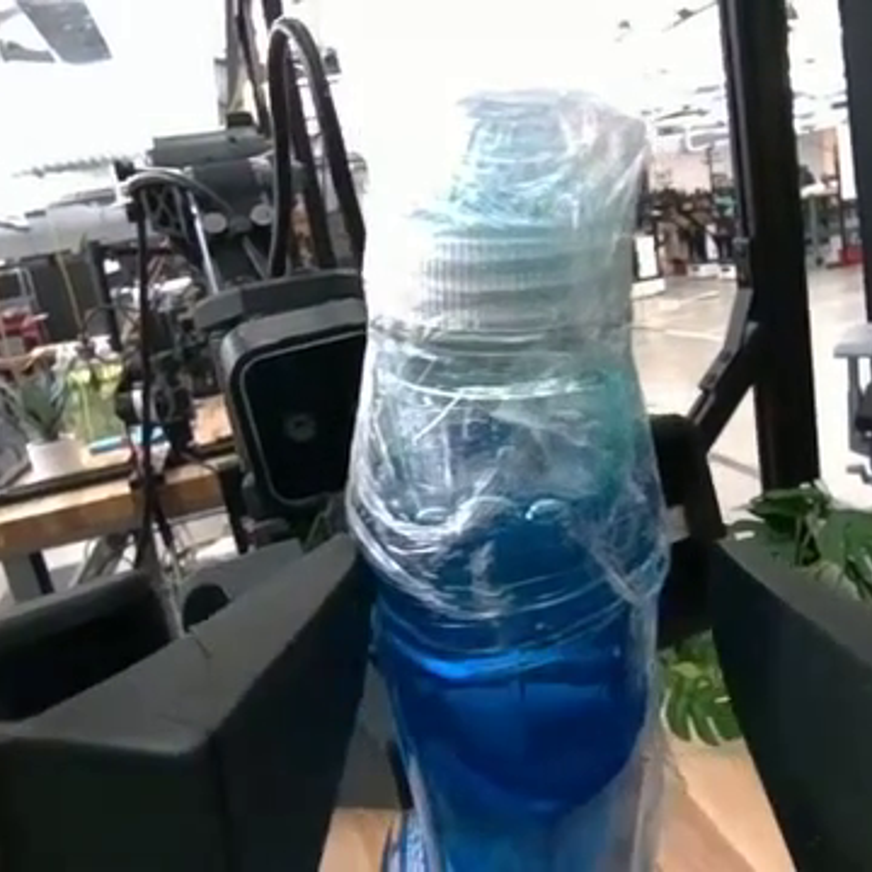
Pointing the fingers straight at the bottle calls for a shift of 8 mm left and 18 mm up.
